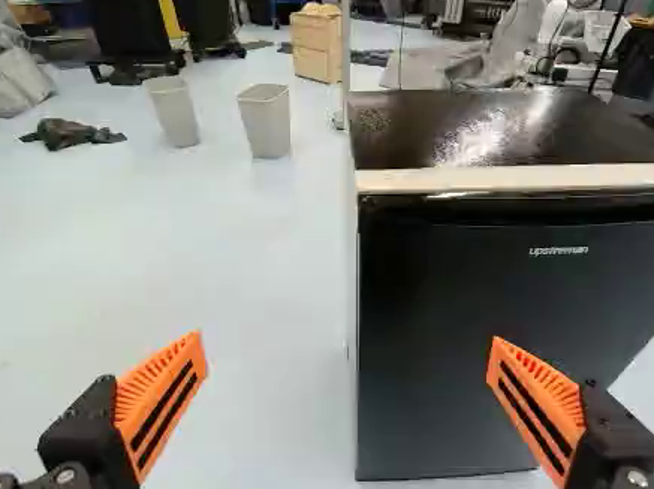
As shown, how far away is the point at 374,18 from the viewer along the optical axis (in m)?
7.089

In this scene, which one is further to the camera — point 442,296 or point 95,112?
point 95,112

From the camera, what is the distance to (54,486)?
0.100 meters

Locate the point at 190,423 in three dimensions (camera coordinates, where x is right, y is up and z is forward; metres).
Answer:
(-0.381, -0.509, 1.001)

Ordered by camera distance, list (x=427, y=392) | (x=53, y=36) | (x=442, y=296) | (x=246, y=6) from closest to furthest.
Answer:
(x=442, y=296) < (x=427, y=392) < (x=53, y=36) < (x=246, y=6)

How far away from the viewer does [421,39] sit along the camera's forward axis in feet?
17.583

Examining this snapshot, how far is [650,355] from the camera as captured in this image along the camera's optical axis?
1.075 meters

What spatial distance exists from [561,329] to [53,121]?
3.324 m

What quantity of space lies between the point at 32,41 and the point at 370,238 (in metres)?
6.420

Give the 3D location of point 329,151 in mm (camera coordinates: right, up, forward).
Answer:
(29, 616, 2449)

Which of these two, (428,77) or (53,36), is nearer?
(428,77)

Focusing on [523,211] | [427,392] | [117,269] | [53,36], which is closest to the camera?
[523,211]

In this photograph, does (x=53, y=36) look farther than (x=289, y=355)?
Yes

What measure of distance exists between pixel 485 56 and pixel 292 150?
2245mm

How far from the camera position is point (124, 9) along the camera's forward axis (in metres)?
3.733

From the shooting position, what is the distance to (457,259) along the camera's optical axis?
42.2 cm

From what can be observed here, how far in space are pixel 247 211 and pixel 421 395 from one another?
146.2cm

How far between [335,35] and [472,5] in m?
2.931

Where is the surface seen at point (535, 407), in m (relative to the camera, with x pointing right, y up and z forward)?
(0.082, -0.064, 0.130)

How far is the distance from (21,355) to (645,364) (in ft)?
6.763

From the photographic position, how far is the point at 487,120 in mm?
567

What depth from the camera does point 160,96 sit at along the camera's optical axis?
2.355m

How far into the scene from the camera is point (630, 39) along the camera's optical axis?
2.109 metres
